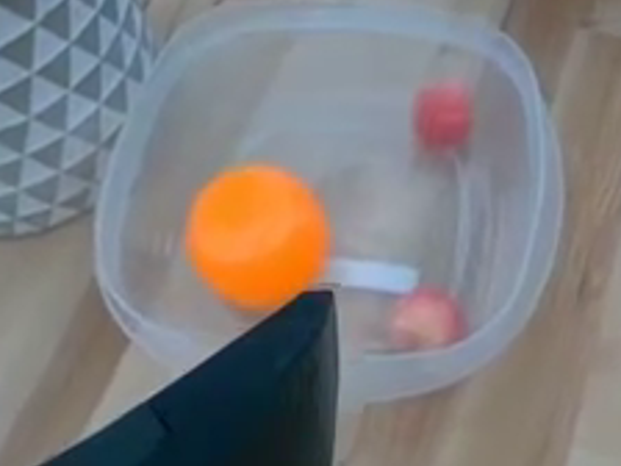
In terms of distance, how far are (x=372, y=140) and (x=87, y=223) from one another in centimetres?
13.0

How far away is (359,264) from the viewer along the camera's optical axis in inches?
14.66

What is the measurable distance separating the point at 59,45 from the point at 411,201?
155mm

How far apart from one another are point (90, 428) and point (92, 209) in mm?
98

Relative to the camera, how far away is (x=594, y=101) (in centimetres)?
40.6

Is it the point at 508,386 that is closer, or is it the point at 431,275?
the point at 508,386

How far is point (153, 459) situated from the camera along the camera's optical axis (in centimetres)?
6.8

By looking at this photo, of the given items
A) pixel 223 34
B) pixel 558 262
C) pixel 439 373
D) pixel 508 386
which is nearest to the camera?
pixel 439 373

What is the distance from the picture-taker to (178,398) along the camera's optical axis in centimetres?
7.9

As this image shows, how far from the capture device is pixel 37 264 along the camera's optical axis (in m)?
0.40

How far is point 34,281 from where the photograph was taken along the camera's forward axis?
15.45 inches

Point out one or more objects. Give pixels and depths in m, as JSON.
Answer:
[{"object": "orange ball", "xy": [256, 234], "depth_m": 0.334}]

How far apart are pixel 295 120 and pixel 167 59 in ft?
0.21

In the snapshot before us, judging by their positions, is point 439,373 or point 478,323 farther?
point 478,323

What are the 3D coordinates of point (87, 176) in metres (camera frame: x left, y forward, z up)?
(0.091, 0.383, 0.024)

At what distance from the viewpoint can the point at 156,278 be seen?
386 millimetres

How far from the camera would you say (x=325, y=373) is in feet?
0.32

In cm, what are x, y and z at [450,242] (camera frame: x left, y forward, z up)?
(-6.0, 37.5, -0.4)
